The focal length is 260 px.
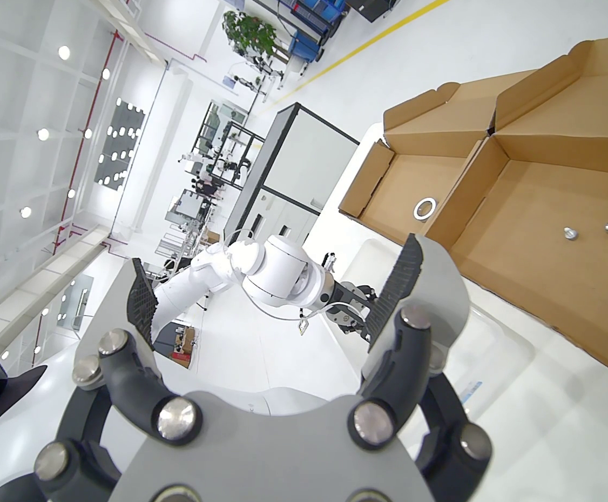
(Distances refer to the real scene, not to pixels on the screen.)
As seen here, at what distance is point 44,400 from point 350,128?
9.985ft

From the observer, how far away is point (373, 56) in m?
2.945

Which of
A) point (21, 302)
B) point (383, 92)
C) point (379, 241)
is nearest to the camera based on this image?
point (379, 241)

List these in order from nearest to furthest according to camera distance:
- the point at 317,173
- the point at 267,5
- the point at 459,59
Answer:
the point at 317,173, the point at 459,59, the point at 267,5

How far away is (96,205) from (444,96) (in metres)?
6.656

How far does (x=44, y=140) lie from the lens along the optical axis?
3.453m

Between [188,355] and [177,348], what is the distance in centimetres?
23.1

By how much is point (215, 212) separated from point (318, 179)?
3.406 metres

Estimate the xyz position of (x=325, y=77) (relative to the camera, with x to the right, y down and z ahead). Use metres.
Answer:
(0.332, -2.911, 4.243)

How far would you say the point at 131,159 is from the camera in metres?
5.079

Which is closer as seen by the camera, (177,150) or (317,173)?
(317,173)

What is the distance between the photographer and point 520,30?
4.436ft

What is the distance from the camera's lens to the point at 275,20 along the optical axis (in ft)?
15.698

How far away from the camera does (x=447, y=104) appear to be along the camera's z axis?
2.176 feet

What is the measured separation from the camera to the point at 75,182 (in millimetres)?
4695

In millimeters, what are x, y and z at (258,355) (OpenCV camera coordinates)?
(-581, 1265, 3076)

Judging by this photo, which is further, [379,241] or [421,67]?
[421,67]

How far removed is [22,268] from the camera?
4.017 m

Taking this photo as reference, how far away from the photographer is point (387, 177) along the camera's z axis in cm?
72.3

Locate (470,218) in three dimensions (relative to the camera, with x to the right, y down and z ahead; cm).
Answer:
(29.0, -5.7, 47.3)

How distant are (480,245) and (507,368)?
0.187m

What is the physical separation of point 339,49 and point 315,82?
64.8 cm

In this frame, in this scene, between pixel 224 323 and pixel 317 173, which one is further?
pixel 224 323
